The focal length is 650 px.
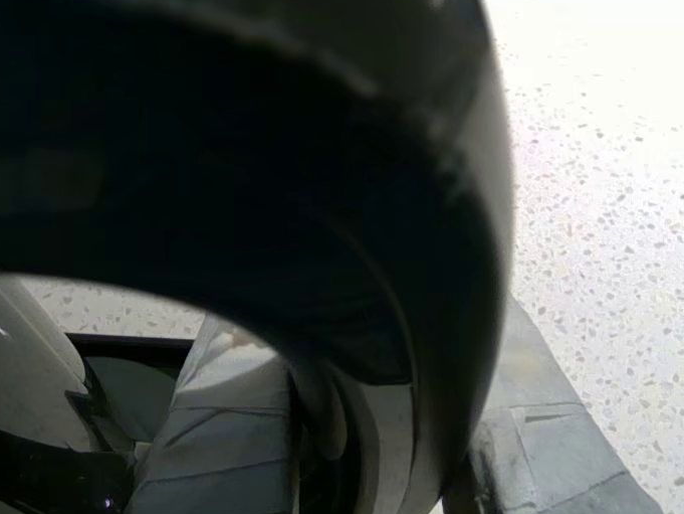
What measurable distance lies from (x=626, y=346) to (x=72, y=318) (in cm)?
23.5

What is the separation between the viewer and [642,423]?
0.235 meters

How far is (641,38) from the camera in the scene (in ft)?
1.151

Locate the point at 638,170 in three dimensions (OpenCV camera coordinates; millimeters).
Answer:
(133, -39, 297)

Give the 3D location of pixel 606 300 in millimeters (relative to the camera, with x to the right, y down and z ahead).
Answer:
(105, 17, 263)

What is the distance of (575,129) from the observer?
0.316m

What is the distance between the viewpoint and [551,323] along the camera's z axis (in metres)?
0.260

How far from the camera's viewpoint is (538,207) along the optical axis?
0.956ft

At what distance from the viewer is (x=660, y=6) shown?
1.207ft

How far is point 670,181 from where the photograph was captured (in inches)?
11.51

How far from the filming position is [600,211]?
28.6 centimetres

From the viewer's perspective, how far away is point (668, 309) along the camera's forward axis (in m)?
0.259

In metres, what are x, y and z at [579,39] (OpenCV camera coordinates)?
(0.127, -0.117, 0.355)
